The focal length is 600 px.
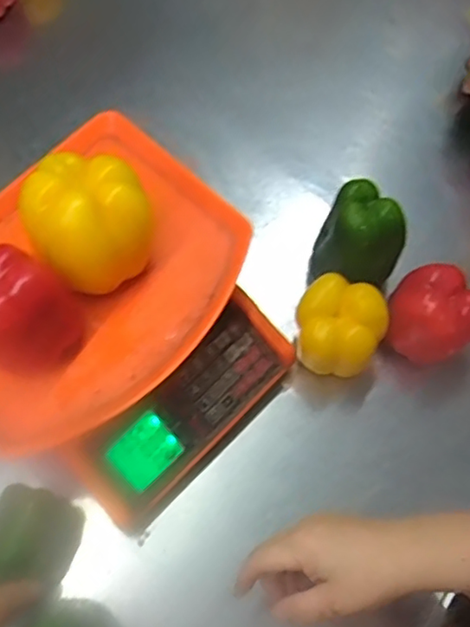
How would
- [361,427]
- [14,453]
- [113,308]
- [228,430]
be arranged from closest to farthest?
[14,453]
[113,308]
[228,430]
[361,427]

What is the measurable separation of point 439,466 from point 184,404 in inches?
10.41

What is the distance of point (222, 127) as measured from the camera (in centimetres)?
71.4

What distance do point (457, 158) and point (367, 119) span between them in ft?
0.38

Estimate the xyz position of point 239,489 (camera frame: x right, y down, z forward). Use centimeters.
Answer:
(0.4, 17.5, 57.3)

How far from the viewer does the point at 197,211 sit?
21.16 inches

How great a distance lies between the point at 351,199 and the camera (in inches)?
22.37

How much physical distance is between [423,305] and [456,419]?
0.492ft

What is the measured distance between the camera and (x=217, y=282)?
1.670 feet

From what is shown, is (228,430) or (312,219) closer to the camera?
(228,430)

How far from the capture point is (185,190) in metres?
0.55

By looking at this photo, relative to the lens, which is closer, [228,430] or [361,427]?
[228,430]

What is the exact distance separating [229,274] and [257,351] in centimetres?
8.6

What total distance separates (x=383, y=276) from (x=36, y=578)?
0.43m

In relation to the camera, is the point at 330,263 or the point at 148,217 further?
the point at 330,263

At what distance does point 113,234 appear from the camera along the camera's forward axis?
1.467ft

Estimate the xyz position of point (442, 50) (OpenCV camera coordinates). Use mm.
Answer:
(236, -296, 758)

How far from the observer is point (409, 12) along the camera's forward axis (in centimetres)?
78.9

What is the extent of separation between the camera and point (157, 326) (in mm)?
497

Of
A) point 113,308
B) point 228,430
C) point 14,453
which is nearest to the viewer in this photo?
point 14,453

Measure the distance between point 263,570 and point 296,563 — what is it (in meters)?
0.03

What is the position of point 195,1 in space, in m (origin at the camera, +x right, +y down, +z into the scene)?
(-0.052, -0.377, 0.798)

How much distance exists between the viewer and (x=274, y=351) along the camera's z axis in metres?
0.56
